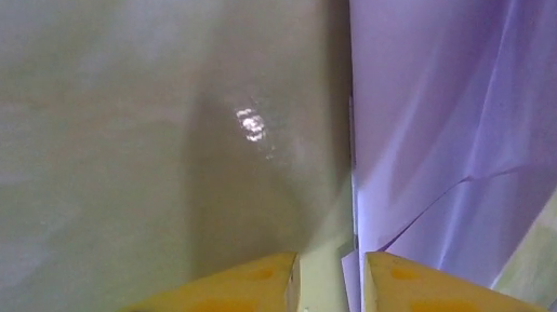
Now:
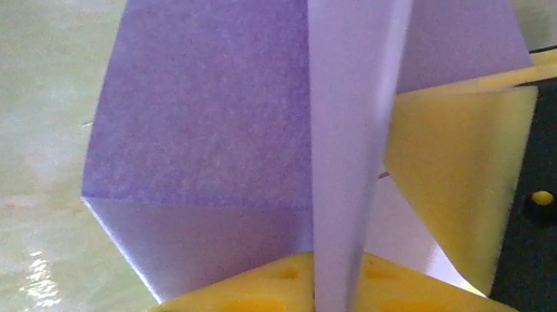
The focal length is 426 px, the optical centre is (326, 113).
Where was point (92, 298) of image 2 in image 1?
[48, 243]
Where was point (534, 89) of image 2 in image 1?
moved
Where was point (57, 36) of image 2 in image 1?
out of view
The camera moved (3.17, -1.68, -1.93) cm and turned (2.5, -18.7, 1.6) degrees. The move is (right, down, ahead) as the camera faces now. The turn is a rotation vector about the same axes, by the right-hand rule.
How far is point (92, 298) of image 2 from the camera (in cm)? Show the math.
Same point in image 1: (48, 243)
Lens distortion: small
With the camera's turn undone = (48, 243) rotated by (-2.5, 18.7, -1.6) degrees = (217, 250)
Disparity in x = 217 − 92 = 125 px
Pixels from centre = 217 − 326 = -109 px
Depth = (focal length × move right − pixels from centre × move ahead) / disparity = (426 × 3.17 − (-109) × (-1.93)) / 125 = (1350.42 − 210.37) / 125 = 1140.05 / 125 = 9.1 cm
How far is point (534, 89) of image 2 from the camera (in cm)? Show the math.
Same point in image 1: it moved, so can't triangulate
Depth ≈ 6.0 cm
